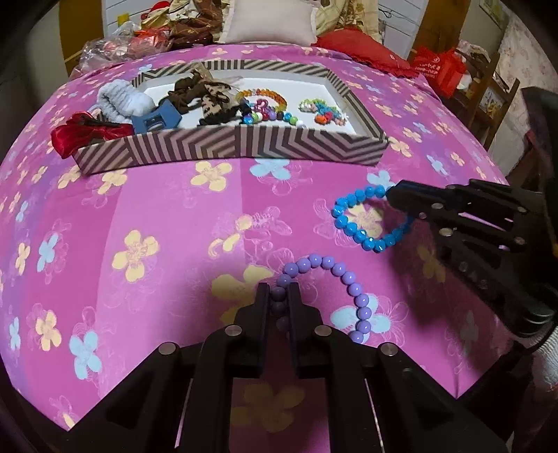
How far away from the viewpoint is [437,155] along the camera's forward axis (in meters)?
0.26

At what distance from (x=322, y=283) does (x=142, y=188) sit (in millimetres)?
169

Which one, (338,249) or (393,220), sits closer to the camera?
(338,249)

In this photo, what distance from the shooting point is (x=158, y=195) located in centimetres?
15.8

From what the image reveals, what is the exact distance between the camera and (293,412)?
9.5 centimetres

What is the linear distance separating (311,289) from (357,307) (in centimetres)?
3.5

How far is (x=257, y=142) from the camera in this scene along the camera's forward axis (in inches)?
6.71

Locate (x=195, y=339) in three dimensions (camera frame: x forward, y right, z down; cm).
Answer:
(11.1, -5.1, 6.4)

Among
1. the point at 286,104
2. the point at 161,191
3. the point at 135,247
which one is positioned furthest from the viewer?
the point at 286,104

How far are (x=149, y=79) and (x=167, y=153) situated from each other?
0.25 m

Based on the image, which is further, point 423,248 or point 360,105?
point 360,105

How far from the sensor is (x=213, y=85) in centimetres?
20.8

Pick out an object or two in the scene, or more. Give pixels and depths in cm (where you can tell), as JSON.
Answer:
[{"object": "shallow box", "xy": [227, 146], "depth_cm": 17.0}, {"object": "brown-and-cream patterned scrunchie", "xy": [209, 101], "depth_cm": 21.0}, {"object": "red satin bow", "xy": [80, 134]}, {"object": "multicoloured bead string", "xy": [272, 115]}, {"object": "bedsheet", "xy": [167, 216], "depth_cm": 14.9}, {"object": "pale grey-blue scrunchie", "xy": [119, 99], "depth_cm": 15.8}]

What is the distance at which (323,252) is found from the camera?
0.15 m

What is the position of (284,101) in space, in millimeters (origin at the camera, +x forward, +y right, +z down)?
(243, 6, -175)

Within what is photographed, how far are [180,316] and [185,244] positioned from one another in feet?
0.17

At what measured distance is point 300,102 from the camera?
0.24 meters

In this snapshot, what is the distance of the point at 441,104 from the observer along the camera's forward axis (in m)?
0.49
